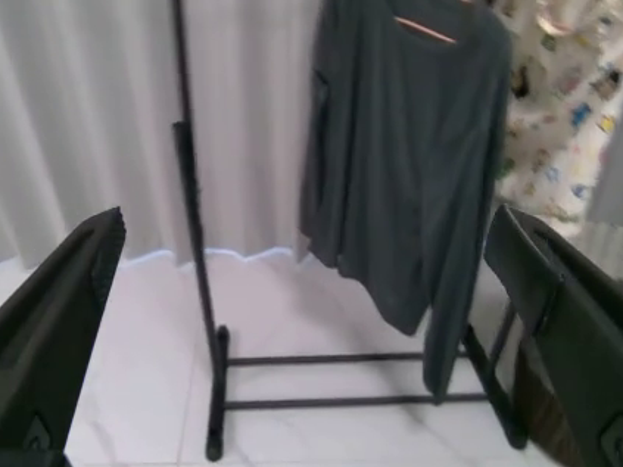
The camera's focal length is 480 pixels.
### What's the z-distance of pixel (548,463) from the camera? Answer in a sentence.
The range from the camera to pixel (548,463) is 1.15 m.

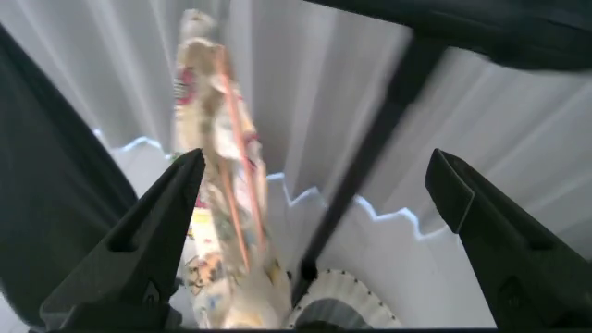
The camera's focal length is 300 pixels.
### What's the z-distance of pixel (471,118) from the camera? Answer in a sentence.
The range from the camera to pixel (471,118) is 0.80 m.

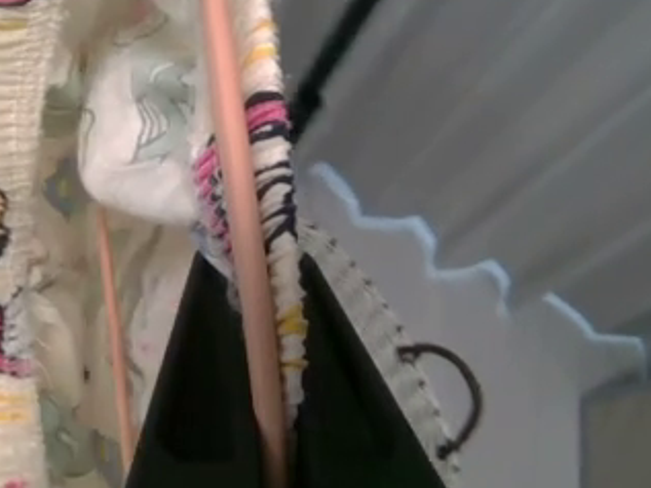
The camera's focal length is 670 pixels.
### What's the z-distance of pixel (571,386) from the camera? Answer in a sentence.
The range from the camera to pixel (571,386) is 1.61 m.

